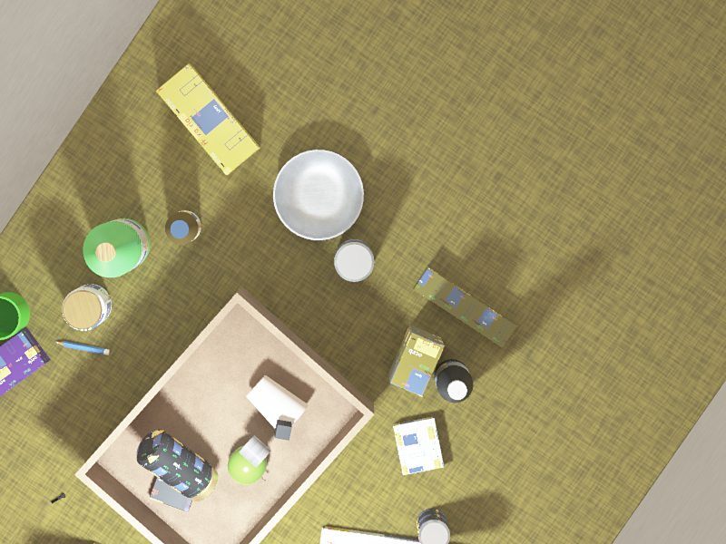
I'm wondering whether the bottle at (182, 227) is less wide than 0.15m.
[A] Yes [B] No
A
Would the jar at (177, 465) go between two walls 0.03m apart?
[A] Yes [B] No
B
What's your best estimate of how long the jar at (177, 465) is?
[A] 0.15m [B] 0.05m [C] 0.09m
A
